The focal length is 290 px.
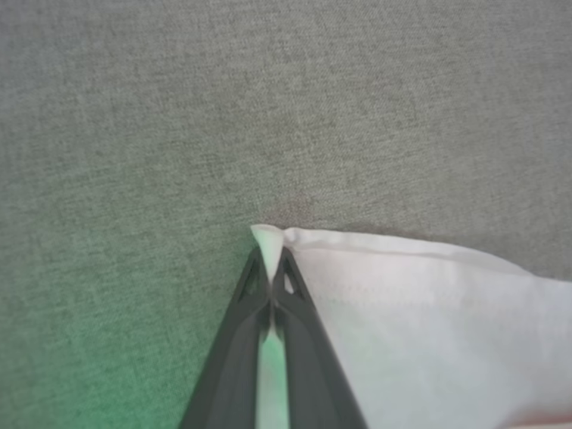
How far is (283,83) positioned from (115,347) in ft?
0.366

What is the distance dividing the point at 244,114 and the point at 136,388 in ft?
0.339

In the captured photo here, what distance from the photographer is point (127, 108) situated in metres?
0.100

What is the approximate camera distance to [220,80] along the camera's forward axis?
10.7 cm

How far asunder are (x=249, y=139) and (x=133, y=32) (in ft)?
0.182

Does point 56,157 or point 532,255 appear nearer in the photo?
point 56,157

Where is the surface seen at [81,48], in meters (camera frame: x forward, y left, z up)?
(0.095, 0.070, 0.057)

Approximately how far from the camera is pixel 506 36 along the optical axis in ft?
0.449

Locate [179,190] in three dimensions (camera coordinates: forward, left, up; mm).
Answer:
(104, 38, 9)

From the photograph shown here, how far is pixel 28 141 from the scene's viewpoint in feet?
0.301

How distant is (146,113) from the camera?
10.1cm

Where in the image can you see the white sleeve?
(432, 309)

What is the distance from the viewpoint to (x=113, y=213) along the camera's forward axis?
98 mm

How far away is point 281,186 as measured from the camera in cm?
11.3

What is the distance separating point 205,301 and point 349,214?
0.209ft

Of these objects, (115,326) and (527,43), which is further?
(527,43)

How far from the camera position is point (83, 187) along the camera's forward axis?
0.095 meters

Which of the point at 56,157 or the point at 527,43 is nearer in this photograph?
the point at 56,157
